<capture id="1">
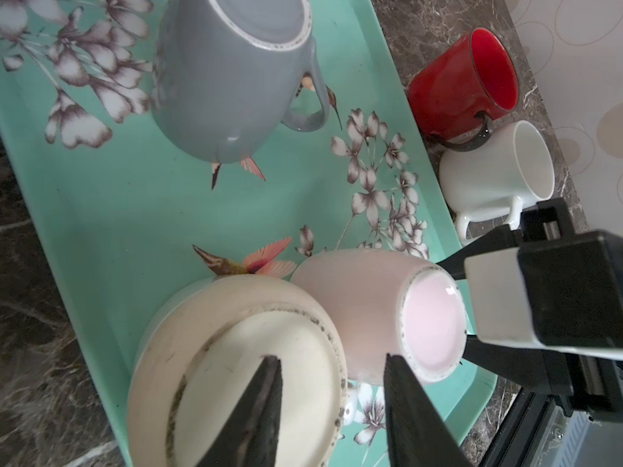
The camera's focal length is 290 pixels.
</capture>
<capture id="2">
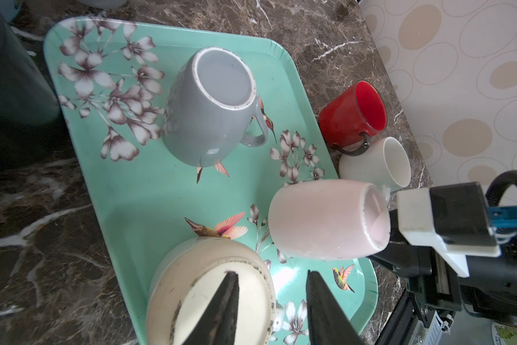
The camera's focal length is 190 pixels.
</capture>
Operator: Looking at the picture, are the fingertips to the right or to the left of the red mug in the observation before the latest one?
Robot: left
